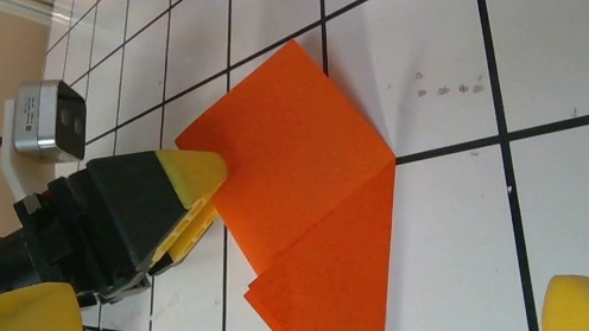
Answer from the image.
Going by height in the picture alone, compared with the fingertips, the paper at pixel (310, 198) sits higher.
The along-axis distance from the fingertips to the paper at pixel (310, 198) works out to 5.7 inches.
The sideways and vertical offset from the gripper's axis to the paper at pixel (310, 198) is 0.2 inches to the right and 2.9 inches down.
